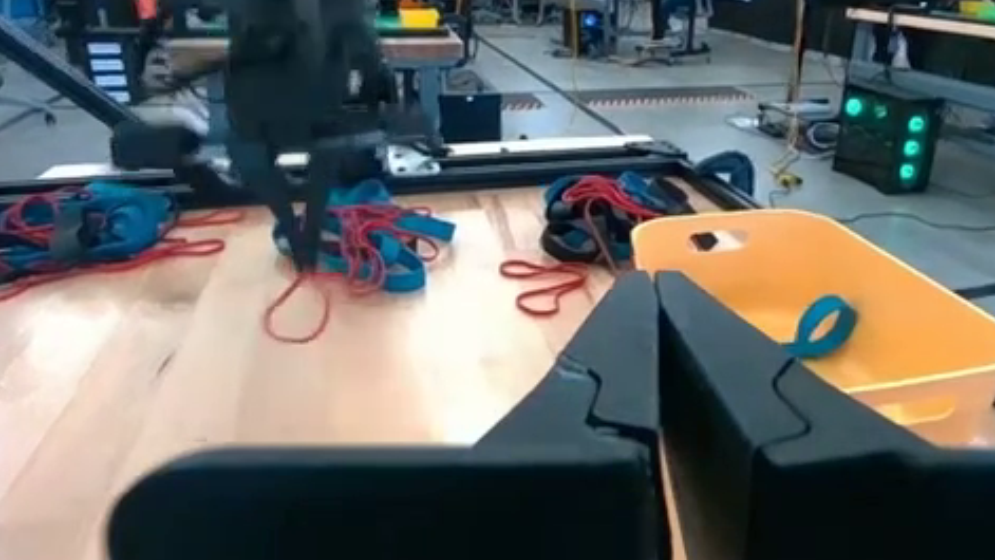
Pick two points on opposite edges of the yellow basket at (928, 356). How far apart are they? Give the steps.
Real span ≈ 21.3 cm
Opposite edges: (688, 215), (994, 399)
Span in the image = √((994 − 688)² + (399 − 215)²) = 357 px
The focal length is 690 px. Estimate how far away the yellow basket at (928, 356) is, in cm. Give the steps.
Depth = focal length × real span ÷ span in the image = 690 × 21.3 ÷ 357 = 41.2 cm
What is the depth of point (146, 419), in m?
0.38
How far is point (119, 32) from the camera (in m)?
1.92
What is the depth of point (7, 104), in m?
3.73
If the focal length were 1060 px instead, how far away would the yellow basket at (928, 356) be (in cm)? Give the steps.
Depth = focal length × real span ÷ span in the image = 1060 × 21.3 ÷ 357 = 63.2 cm
